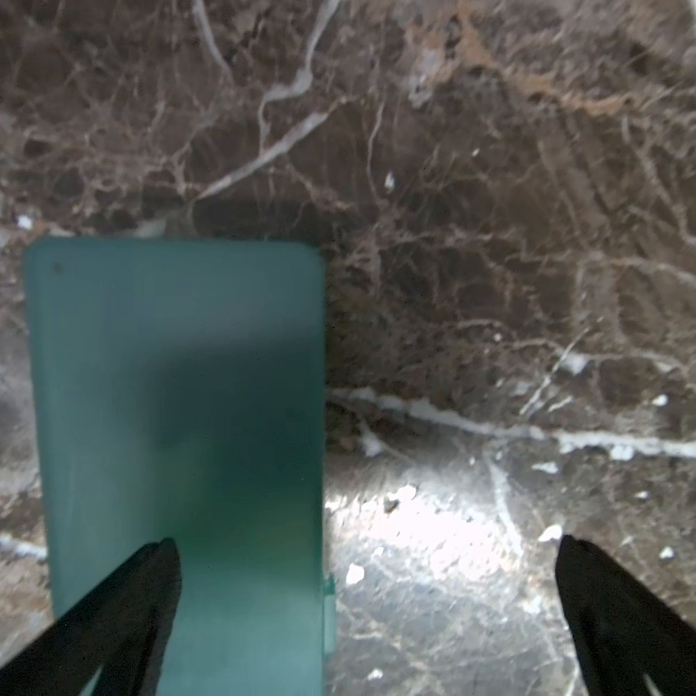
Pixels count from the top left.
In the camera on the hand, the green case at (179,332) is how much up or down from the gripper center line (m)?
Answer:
0.050 up
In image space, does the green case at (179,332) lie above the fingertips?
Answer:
yes
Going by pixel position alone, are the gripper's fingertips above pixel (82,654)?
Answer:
yes
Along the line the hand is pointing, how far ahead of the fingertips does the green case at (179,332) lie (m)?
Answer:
0.017
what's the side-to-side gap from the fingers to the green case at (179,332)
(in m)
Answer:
0.043 to the left
